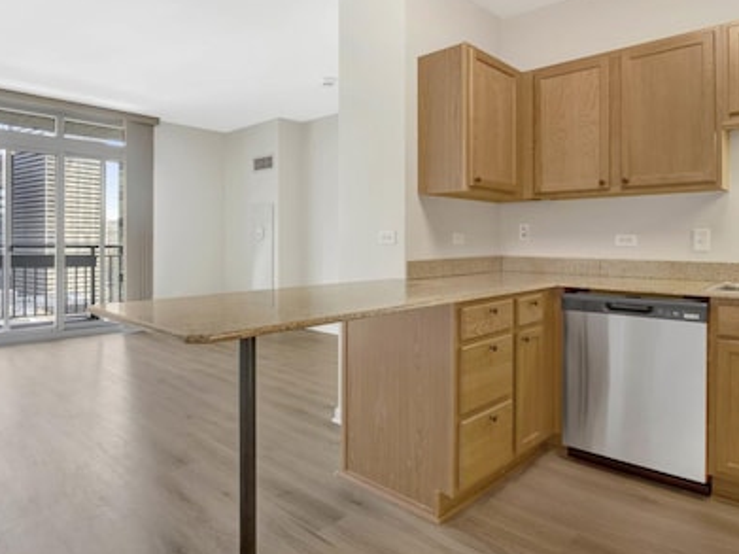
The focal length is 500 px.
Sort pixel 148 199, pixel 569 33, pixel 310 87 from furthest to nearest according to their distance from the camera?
pixel 148 199 → pixel 310 87 → pixel 569 33

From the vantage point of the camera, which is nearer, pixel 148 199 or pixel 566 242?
pixel 566 242

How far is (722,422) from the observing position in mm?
2351

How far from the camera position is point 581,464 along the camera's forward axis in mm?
2769

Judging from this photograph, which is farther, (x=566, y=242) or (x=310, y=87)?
(x=310, y=87)

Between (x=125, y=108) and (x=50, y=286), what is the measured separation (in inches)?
93.3

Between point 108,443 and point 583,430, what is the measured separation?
2626 millimetres

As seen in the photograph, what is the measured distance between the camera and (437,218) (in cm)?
310

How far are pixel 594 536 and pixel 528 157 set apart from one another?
2100 millimetres

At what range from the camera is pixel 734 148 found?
280 centimetres

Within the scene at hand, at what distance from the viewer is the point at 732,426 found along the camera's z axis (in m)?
2.33

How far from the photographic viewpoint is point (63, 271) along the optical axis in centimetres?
579

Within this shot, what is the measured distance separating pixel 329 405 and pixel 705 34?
3.11m

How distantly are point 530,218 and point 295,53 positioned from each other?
2.48m

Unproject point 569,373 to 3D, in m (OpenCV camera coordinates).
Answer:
(1.06, 0.50, 2.77)

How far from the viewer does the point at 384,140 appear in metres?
2.95

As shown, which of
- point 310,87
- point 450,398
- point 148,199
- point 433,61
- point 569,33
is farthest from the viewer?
point 148,199

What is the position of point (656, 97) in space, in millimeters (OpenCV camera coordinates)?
(1560, -992, 2753)

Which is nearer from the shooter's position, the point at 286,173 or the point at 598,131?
the point at 598,131

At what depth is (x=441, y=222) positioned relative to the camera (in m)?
3.14

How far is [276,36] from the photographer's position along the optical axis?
12.7 ft

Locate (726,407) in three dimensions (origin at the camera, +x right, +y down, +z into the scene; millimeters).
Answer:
(1558, 560, 2337)

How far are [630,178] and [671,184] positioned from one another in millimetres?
203
